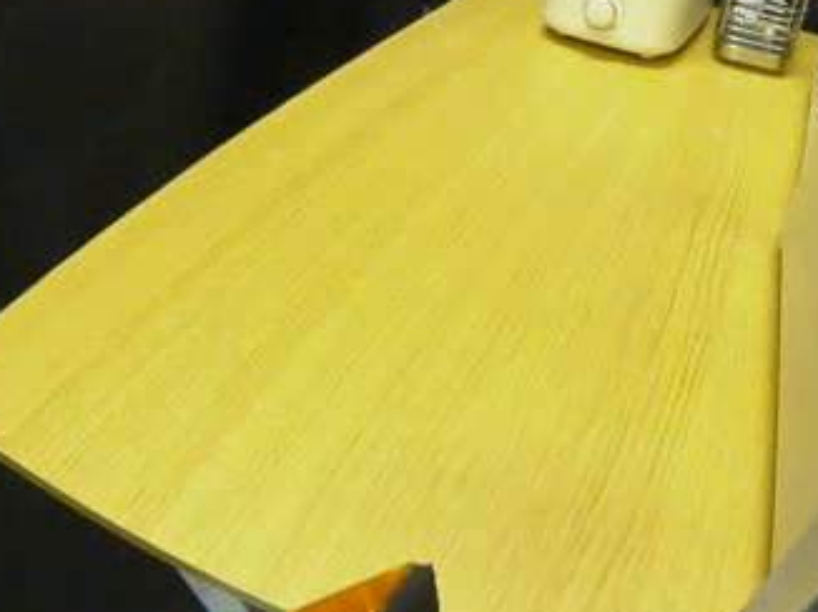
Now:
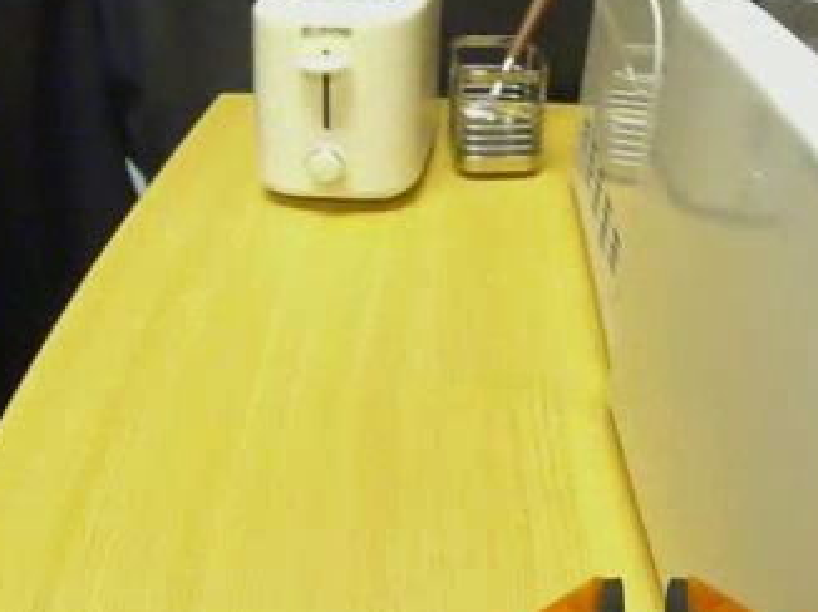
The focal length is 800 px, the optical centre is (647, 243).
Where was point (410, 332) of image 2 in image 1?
[628, 149]
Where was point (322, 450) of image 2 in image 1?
[517, 203]
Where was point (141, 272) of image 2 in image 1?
[419, 55]
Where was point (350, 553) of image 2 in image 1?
[504, 273]
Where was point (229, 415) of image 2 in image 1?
[451, 163]
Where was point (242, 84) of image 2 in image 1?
out of view
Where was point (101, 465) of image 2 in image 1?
[325, 169]
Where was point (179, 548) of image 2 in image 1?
[362, 234]
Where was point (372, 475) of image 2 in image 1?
[551, 229]
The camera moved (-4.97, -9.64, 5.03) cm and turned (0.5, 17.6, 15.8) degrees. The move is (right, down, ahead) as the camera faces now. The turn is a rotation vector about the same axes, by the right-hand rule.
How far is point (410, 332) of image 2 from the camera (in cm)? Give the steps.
Match in image 1: (628, 149)
Lens distortion: too large to triangulate
Depth by eye ≈ 44.5 cm
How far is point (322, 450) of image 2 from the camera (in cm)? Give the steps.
Match in image 1: (517, 203)
Lens distortion: too large to triangulate
Depth by eye ≈ 35.3 cm
